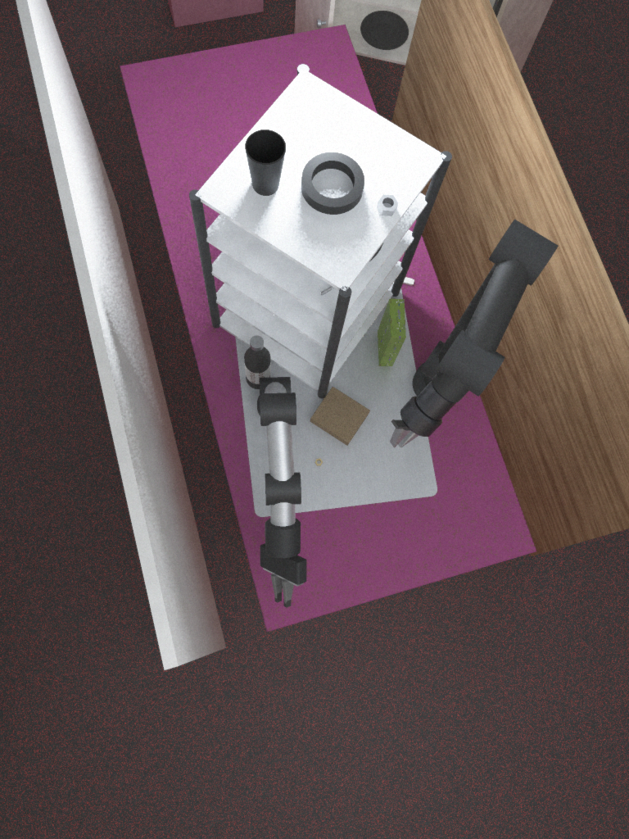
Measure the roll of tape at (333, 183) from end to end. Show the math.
Actual size ≈ 10.9 cm
Edges: (302, 181), (364, 185)
Apparent size = √((364 − 302)² + (185 − 181)²) = 62 px
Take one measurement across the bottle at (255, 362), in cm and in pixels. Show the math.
Actual size ≈ 5.5 cm
Edges: (245, 362), (269, 362)
Apparent size = 269 − 245 = 24 px
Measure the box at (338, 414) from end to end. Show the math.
Actual size ≈ 10.8 cm
Edges: (321, 403), (359, 428)
Apparent size = √((359 − 321)² + (428 − 403)²) = 45 px
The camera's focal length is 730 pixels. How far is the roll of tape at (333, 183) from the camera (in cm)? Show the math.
Depth = focal length × actual size ÷ apparent size = 730 × 10.9 ÷ 62 = 128.3 cm
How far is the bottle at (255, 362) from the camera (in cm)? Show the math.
Depth = focal length × actual size ÷ apparent size = 730 × 5.5 ÷ 24 = 167.3 cm
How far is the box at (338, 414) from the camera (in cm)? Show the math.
Depth = focal length × actual size ÷ apparent size = 730 × 10.8 ÷ 45 = 175.2 cm
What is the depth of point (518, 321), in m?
2.029
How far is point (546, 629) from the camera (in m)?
2.318
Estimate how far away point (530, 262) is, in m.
1.282
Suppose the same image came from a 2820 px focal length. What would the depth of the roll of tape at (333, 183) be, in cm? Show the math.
Depth = focal length × actual size ÷ apparent size = 2820 × 10.9 ÷ 62 = 495.8 cm
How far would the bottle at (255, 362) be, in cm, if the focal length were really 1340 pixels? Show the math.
Depth = focal length × actual size ÷ apparent size = 1340 × 5.5 ÷ 24 = 307.1 cm
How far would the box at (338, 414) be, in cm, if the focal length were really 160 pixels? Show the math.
Depth = focal length × actual size ÷ apparent size = 160 × 10.8 ÷ 45 = 38.4 cm
